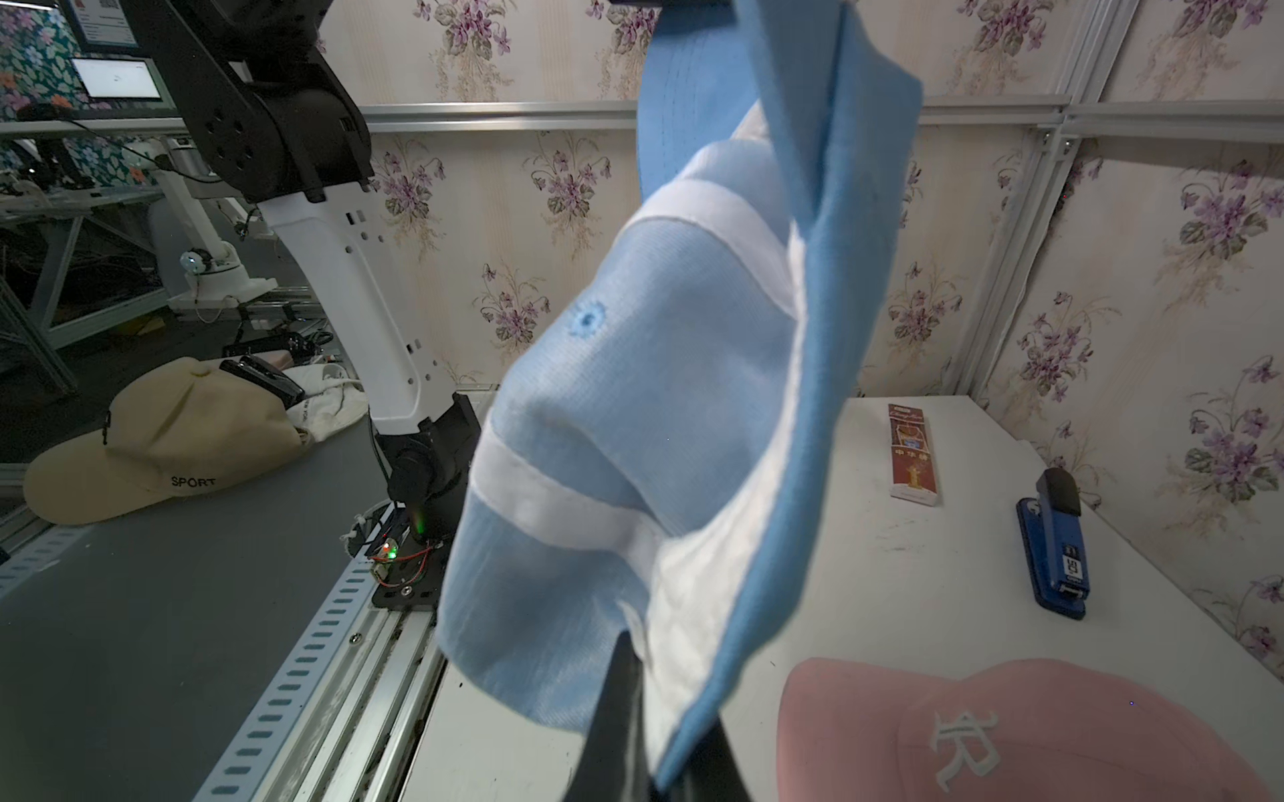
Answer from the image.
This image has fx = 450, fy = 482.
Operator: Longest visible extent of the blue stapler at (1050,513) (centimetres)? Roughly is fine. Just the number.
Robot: 14
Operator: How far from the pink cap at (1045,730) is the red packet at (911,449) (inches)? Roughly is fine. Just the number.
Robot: 16
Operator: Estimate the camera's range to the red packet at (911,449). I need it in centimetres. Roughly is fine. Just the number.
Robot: 61
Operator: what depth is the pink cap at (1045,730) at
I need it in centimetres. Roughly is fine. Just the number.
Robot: 25
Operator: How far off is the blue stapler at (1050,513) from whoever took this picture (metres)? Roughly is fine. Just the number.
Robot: 0.47
